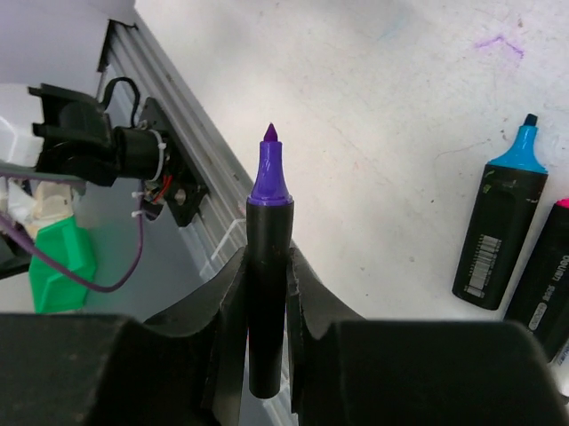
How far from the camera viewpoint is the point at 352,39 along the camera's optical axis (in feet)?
0.82

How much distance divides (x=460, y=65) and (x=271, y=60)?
0.558ft

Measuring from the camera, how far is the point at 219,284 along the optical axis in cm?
10.3

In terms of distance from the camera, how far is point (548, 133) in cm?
17.0

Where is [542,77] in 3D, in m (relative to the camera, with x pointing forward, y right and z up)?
(0.172, 0.129, 0.070)

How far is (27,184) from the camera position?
779 mm

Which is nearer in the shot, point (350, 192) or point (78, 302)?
point (350, 192)

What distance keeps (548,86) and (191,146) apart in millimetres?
348

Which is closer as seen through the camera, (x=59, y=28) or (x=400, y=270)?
(x=400, y=270)

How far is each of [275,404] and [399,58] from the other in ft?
0.98

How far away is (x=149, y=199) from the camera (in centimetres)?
46.9

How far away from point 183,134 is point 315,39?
0.22 metres

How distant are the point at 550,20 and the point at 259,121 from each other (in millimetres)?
219

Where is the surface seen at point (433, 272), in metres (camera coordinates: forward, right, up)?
(0.210, 0.090, -0.033)

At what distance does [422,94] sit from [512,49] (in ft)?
0.16

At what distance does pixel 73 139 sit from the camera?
33.5cm

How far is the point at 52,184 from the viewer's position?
796 mm

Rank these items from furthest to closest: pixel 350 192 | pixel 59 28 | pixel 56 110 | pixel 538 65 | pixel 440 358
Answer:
pixel 59 28 > pixel 56 110 > pixel 350 192 > pixel 538 65 > pixel 440 358

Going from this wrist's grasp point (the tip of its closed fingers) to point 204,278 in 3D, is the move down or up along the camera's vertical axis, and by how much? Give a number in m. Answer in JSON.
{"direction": "down", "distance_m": 0.051}

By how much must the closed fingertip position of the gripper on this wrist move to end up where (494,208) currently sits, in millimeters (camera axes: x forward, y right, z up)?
(24, 112, 22)

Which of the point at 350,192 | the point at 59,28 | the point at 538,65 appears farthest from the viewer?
the point at 59,28

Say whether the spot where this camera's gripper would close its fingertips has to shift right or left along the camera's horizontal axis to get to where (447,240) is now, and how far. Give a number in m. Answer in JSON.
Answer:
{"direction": "right", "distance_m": 0.102}

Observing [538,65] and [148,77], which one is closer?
[538,65]

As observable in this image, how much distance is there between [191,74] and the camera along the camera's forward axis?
414 mm

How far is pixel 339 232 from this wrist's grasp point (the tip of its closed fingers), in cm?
12.1

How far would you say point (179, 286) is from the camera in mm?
436

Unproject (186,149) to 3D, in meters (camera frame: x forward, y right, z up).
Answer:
(0.423, -0.120, 0.084)
